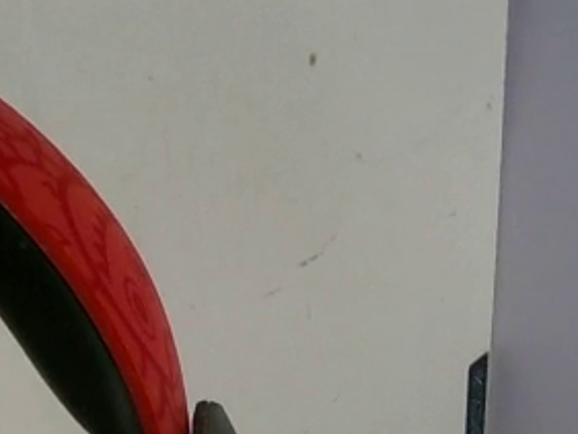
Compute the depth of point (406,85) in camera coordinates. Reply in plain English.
In camera coordinates, point (406,85) has a depth of 0.525 metres.
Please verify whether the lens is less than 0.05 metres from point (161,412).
no
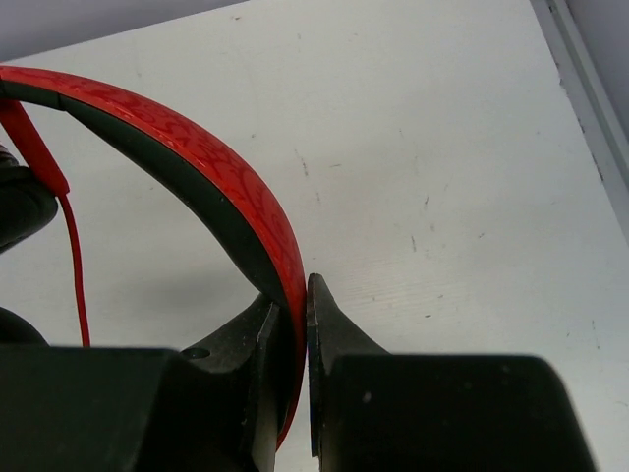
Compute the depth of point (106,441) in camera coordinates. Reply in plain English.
In camera coordinates, point (106,441) has a depth of 0.028 metres.
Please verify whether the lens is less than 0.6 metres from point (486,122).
yes
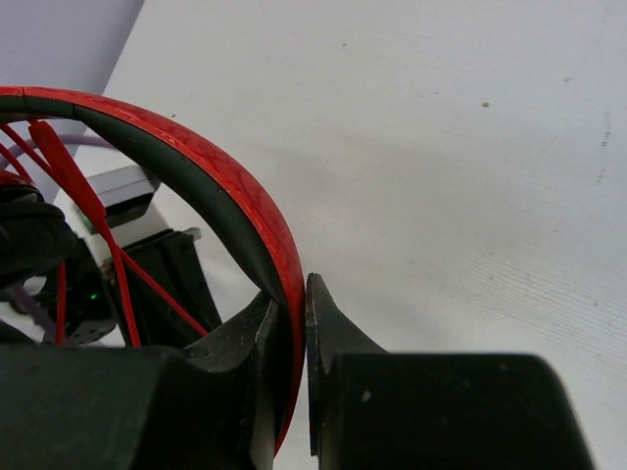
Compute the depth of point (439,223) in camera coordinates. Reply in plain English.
In camera coordinates, point (439,223) has a depth of 0.396 metres.
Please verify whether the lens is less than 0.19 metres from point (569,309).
no
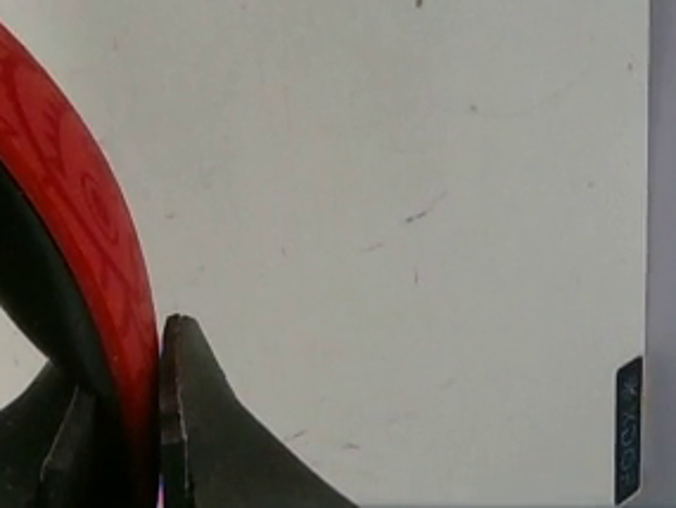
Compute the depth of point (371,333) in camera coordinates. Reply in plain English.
In camera coordinates, point (371,333) has a depth of 0.505 metres.
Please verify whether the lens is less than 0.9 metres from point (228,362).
yes
